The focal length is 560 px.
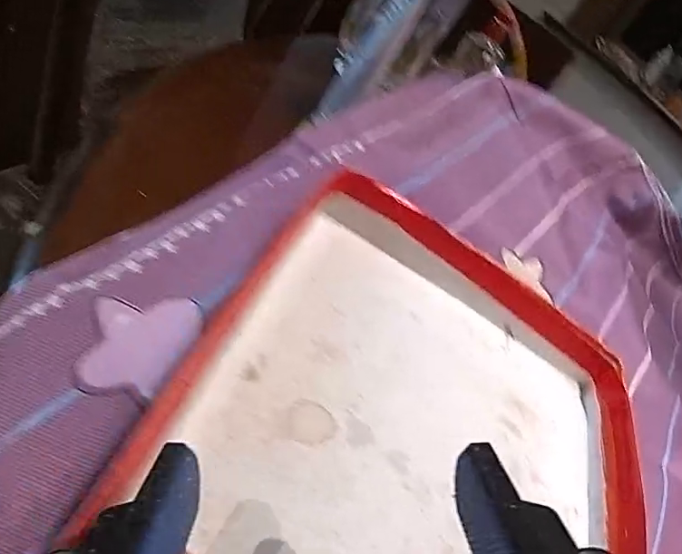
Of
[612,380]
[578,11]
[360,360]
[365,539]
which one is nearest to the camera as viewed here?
[365,539]

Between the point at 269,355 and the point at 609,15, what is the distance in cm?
168.6

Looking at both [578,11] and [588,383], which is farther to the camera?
[578,11]

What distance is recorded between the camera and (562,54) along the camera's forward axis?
1.527 metres

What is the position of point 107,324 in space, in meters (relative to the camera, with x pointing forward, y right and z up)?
(0.214, -0.096, -0.019)

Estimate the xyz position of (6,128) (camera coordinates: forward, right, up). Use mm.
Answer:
(1023, -719, 333)

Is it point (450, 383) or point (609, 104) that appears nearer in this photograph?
point (450, 383)

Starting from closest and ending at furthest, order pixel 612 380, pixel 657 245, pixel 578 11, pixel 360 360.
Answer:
1. pixel 360 360
2. pixel 612 380
3. pixel 657 245
4. pixel 578 11

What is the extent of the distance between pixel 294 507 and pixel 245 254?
0.131m

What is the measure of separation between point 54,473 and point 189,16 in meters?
0.585

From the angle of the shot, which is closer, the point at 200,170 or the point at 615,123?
the point at 200,170

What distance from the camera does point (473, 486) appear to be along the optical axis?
0.349 feet

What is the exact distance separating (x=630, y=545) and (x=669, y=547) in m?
0.085

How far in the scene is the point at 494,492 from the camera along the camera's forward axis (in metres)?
0.098

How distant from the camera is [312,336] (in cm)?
23.9

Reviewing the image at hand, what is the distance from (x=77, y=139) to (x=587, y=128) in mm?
551

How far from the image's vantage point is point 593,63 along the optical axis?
150.0 centimetres

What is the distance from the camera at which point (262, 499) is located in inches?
6.91

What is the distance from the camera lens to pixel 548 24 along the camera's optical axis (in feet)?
5.005

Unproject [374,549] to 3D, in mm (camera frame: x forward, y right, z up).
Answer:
(181, 12, -96)

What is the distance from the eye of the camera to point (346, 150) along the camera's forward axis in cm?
36.0

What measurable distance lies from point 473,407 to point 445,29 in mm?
424

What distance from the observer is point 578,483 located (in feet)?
0.846
